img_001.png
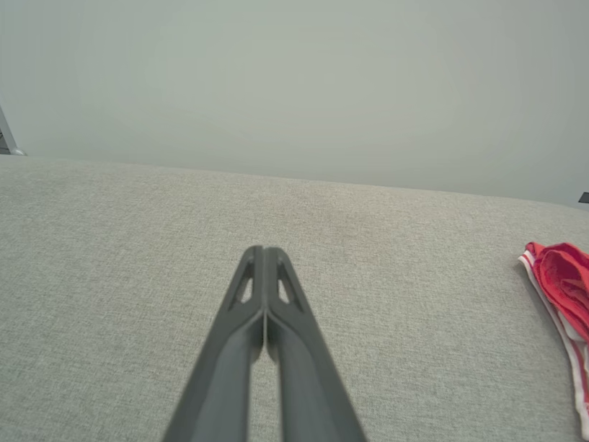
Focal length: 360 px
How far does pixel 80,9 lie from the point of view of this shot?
roughly 562 millimeters
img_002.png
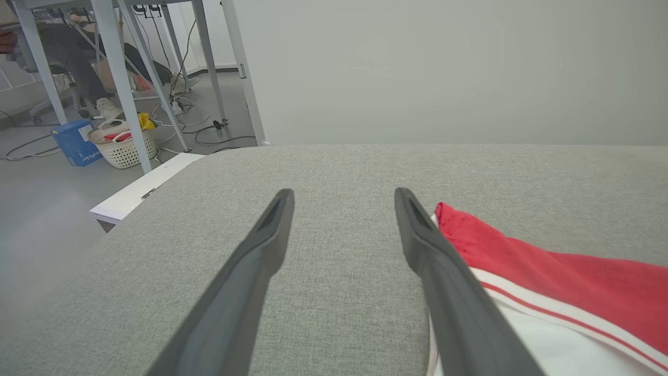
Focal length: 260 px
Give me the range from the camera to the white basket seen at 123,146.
roughly 1193 millimeters
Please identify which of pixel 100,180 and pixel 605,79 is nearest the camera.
pixel 605,79
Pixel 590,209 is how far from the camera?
roughly 256 millimeters
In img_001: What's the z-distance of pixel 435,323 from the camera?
roughly 274 millimeters
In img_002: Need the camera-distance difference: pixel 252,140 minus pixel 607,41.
roughly 915 millimeters
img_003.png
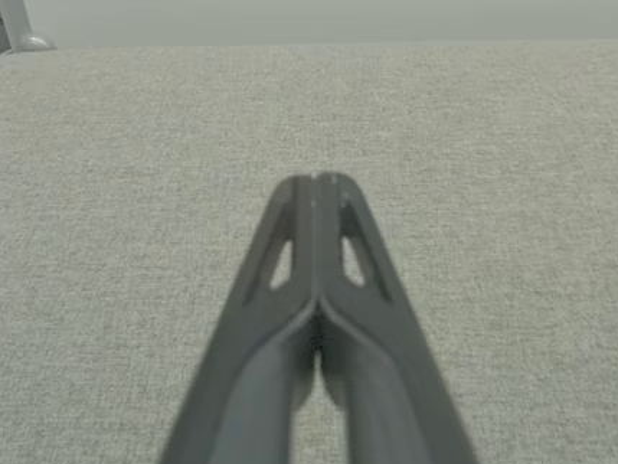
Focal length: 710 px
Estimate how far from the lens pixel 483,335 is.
roughly 266 millimeters
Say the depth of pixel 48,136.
roughly 376 millimeters
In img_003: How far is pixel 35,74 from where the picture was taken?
roughly 444 millimeters
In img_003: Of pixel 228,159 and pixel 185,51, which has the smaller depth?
pixel 228,159
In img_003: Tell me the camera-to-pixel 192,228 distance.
roughly 313 millimeters
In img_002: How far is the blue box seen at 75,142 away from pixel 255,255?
roughly 1778 millimeters
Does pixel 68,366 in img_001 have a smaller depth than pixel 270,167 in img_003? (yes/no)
yes
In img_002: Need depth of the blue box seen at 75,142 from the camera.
roughly 1255 millimeters
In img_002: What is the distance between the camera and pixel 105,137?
roughly 1224 millimeters
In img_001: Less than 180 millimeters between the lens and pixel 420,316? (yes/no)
no
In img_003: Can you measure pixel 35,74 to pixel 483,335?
roughly 333 millimeters
